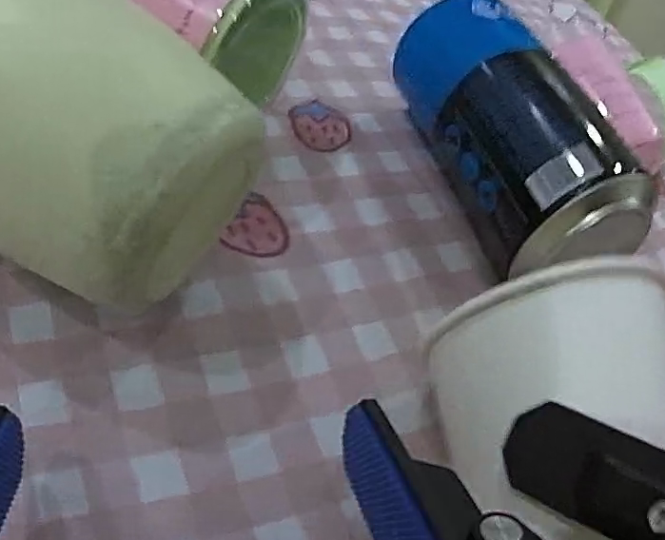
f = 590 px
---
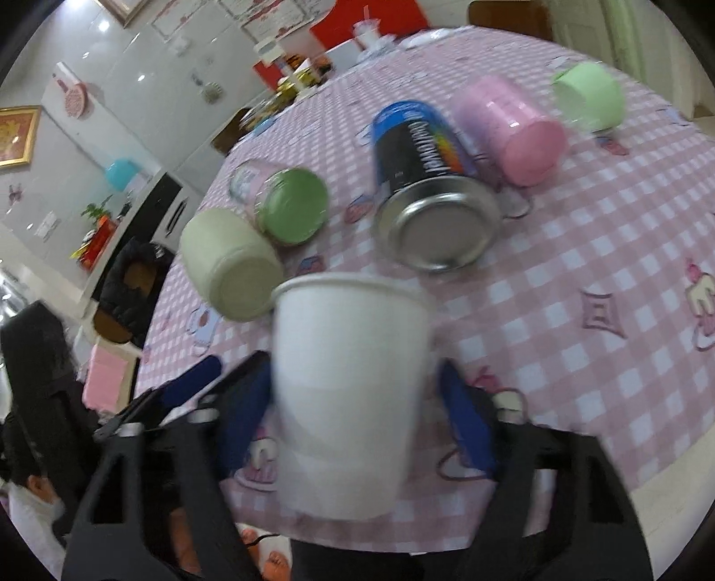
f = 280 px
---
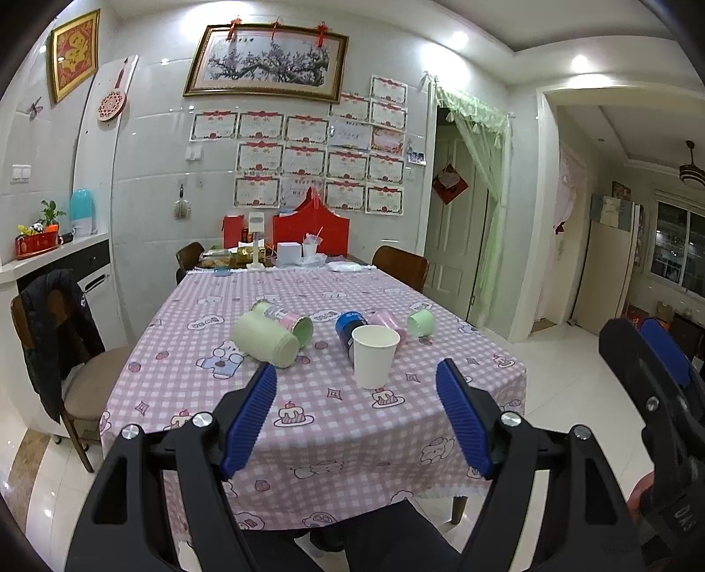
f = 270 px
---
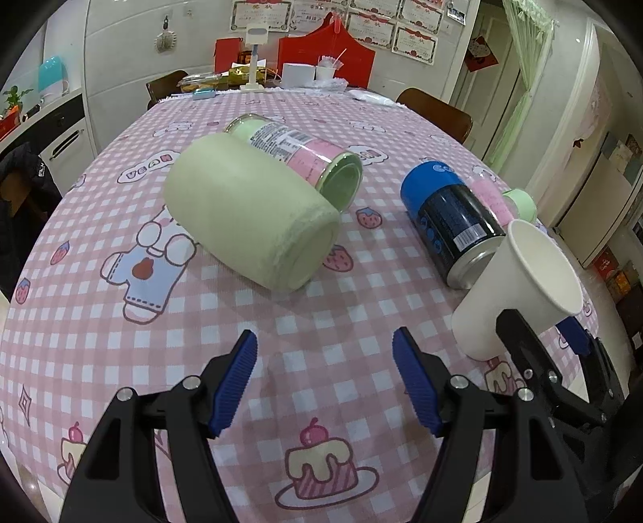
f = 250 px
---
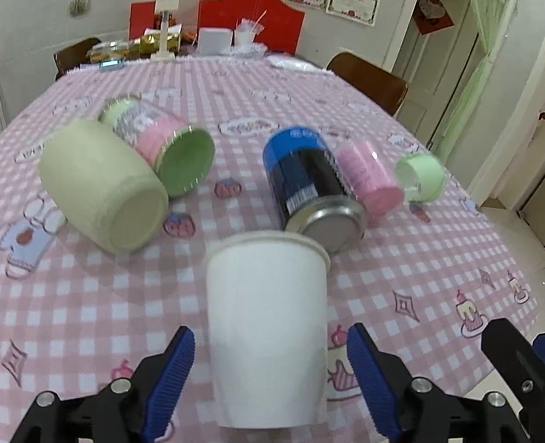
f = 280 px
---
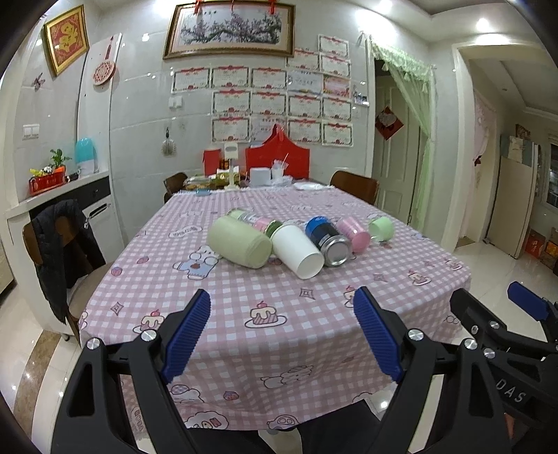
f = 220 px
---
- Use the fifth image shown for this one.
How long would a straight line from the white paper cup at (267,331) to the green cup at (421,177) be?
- 0.271 meters
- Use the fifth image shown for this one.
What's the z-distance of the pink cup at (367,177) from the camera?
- 0.248 meters
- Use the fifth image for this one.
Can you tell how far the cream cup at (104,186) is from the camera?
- 0.151 meters
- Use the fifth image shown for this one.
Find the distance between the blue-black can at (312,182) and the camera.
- 0.195 meters
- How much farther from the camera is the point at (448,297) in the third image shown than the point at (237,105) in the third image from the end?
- 2.248 meters
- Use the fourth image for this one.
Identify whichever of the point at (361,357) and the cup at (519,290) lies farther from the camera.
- the point at (361,357)
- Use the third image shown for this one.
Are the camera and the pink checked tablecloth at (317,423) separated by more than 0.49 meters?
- no
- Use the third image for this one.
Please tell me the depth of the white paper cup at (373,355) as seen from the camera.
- 0.390 meters
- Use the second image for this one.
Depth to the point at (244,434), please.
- 0.078 meters
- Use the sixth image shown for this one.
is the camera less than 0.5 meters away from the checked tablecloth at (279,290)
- yes
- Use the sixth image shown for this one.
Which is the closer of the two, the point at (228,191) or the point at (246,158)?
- the point at (228,191)
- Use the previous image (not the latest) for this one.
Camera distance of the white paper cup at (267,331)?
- 0.115 meters
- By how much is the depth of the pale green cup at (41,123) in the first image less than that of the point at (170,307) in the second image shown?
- 0.251 meters
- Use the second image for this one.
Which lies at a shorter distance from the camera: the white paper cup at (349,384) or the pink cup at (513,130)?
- the white paper cup
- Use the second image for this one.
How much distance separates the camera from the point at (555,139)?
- 0.113 meters
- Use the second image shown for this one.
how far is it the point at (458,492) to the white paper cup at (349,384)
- 0.076 meters
